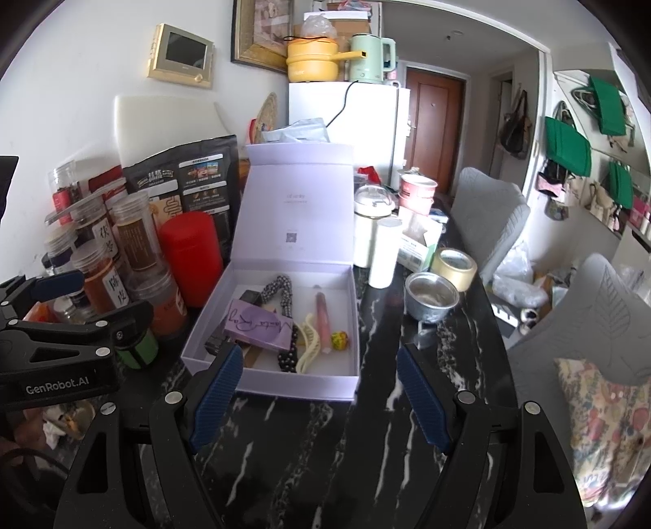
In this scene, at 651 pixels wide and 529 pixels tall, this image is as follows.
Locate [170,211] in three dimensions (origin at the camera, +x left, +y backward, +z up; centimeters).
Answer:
(28.5, -40.6, 12.6)

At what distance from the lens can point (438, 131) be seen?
2970 mm

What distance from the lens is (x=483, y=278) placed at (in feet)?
1.82

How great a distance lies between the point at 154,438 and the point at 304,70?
44.55 inches

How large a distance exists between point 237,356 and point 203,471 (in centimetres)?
23.0

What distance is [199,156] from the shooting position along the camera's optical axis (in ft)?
1.28

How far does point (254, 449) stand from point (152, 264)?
0.927 feet

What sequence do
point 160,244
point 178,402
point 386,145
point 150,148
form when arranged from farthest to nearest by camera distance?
1. point 386,145
2. point 150,148
3. point 160,244
4. point 178,402

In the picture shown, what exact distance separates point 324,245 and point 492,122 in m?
3.08

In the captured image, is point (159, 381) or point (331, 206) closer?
point (159, 381)

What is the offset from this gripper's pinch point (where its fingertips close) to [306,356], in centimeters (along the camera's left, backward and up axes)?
(1.9, -18.9, -6.7)

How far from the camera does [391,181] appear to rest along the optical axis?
1.00m

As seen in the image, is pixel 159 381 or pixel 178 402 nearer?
pixel 178 402

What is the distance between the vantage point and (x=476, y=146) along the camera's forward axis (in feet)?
7.85

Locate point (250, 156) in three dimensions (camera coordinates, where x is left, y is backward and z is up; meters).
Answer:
(0.146, -0.472, 0.258)

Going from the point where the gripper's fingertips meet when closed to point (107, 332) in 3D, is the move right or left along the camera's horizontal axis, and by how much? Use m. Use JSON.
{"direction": "left", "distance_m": 0.106}

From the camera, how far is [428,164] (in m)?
3.31

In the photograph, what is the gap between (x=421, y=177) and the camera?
535mm

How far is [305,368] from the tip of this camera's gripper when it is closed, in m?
0.21

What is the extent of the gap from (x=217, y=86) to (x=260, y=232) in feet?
1.80

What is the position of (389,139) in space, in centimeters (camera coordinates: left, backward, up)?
(-29.0, -89.9, 57.3)

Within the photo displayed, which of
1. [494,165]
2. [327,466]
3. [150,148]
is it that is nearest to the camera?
[327,466]

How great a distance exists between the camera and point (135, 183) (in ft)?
1.17

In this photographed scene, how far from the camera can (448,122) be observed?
2837 millimetres

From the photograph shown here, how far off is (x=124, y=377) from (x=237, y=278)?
0.28 m

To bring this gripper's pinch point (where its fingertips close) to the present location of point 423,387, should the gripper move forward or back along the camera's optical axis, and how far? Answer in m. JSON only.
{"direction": "back", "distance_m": 0.045}

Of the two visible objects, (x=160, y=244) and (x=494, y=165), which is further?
(x=494, y=165)
